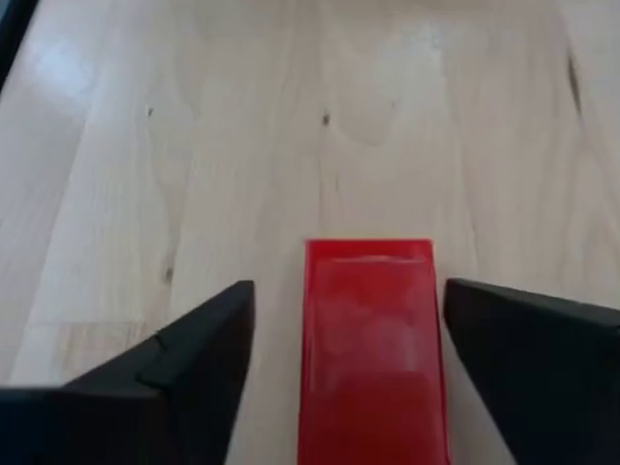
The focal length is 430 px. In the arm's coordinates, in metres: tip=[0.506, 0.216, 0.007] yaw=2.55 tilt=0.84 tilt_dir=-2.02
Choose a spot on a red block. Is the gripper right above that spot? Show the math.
Red block: pixel (371, 340)
Going straight down, the gripper lands at: (357, 300)
Offset right in the picture ≈ 0.003 m
Offset up in the picture ≈ -0.011 m
Picture right, in the arm's axes = (cos(yaw), sin(yaw)) = (cos(2.55), sin(2.55)) = (-0.830, 0.558)
Picture up, in the arm's axes = (-sin(yaw), cos(yaw)) = (-0.558, -0.830)
Move = offset right × picture right + offset up × picture up = 0.003 × (-0.830, 0.558) + (-0.011) × (-0.558, -0.830) = (0.004, 0.011) m
Target = tip + move = (0.506, 0.216) + (0.004, 0.011) = (0.510, 0.227) m
Length of the move = √(0.004² + 0.011²) = 0.012 m
Lined up (within 0.02 m)? 0.012 < 0.02, so yes
